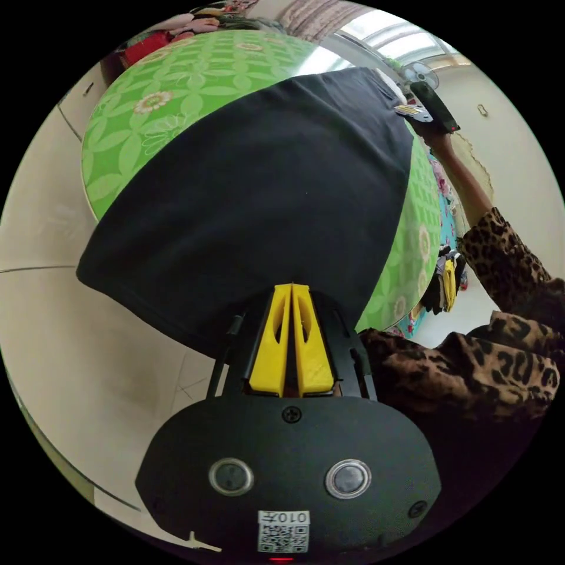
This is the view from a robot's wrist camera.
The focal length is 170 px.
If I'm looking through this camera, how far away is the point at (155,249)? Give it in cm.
The depth is 12.7 centimetres.

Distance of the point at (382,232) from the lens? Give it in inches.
Depth: 8.7 inches.

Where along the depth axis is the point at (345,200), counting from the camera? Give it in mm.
Close to 196 millimetres.

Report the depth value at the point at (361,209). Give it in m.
That's 0.208 metres.

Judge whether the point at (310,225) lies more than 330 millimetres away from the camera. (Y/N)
N

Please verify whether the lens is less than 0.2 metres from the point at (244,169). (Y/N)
Y

